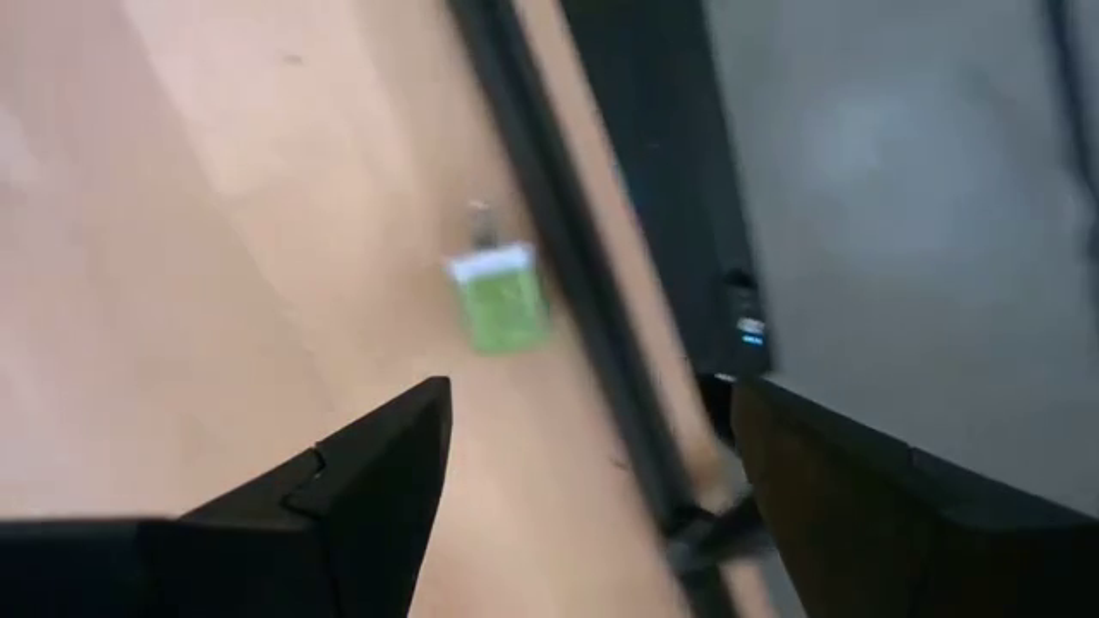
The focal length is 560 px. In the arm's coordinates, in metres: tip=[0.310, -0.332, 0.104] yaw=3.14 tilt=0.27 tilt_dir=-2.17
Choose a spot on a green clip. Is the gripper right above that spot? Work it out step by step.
Green clip: pixel (500, 296)
Spot straight below the gripper: (538, 324)
Error right in the picture ≈ -0.013 m
Error up in the picture ≈ 0.010 m
Picture right, in the arm's axes = (cos(yaw), sin(yaw)) = (cos(3.14), sin(3.14)) = (-1.000, 0.002)
Picture up, in the arm's axes = (-sin(yaw), cos(yaw)) = (-0.002, -1.000)
Move = error right × picture right + error up × picture up = -0.013 × (-1.000, 0.002) + 0.010 × (-0.002, -1.000) = (0.013, -0.010) m
Target = tip + move = (0.310, -0.332) + (0.013, -0.010) = (0.323, -0.342) m
Distance to move = √(0.013² + (-0.010)²) = 0.016 m
Lined up (within 0.02 m)? 0.016 < 0.02, so yes
